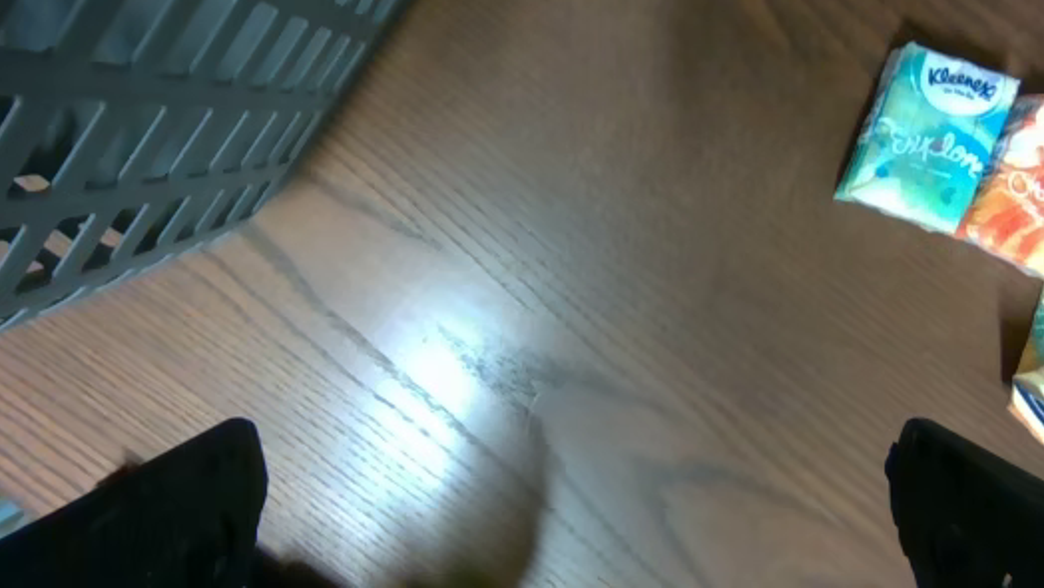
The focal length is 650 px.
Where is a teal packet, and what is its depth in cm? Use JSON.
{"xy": [945, 100], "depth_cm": 28.1}
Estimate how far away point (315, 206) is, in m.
0.329
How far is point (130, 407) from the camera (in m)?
0.345
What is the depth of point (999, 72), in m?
0.307
